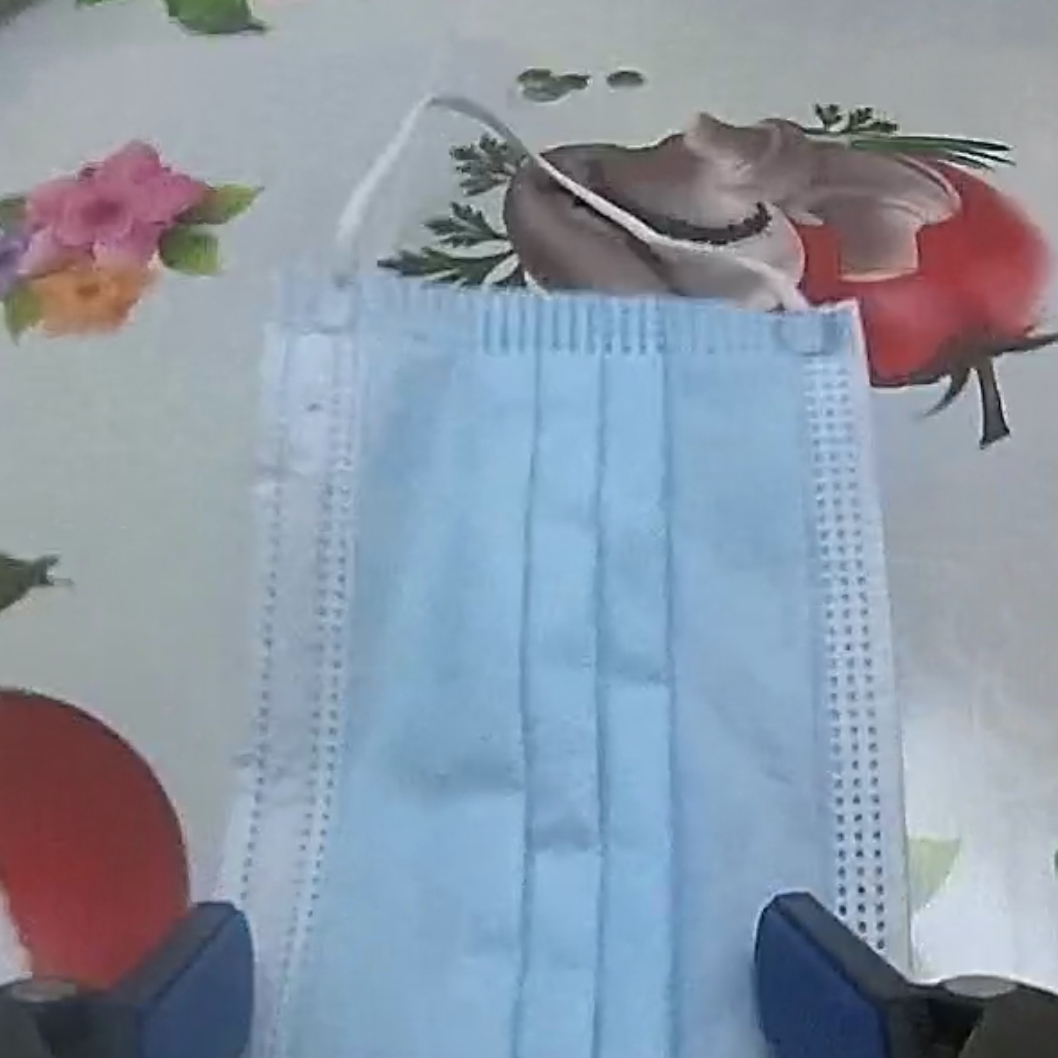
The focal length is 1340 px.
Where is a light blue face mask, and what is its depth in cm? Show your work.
Location: (570, 730)
Edges: (235, 786), (901, 845)
Size in the image = sqrt((901 - 235)**2 + (845 - 786)**2) = 669 px
Physical size ~ 9.2 cm
Distance = focal length * physical size / size in the image = 1340 * 9.2 / 669 = 18.4 cm
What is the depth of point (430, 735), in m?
0.170
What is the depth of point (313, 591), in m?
0.188
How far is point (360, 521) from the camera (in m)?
0.190
